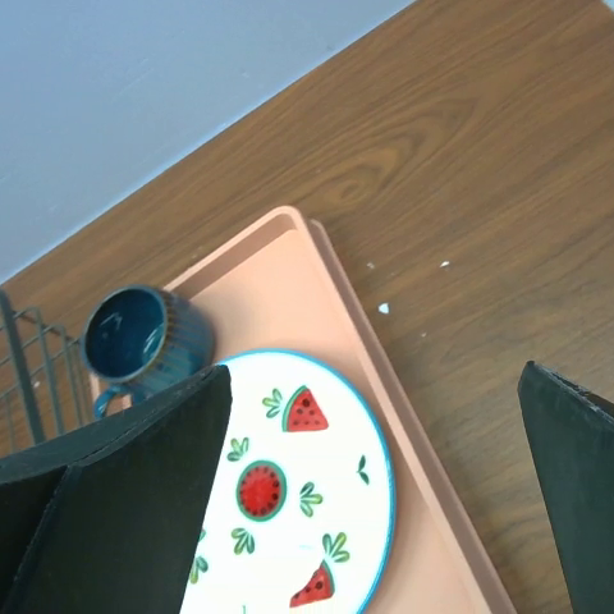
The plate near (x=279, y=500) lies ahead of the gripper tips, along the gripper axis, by 3.8 cm.
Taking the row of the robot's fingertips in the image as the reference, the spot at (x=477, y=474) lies below it.
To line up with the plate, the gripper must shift left.
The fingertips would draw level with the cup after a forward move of 15.7 cm.
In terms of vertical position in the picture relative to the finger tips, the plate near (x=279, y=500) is further down.
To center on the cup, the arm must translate left.
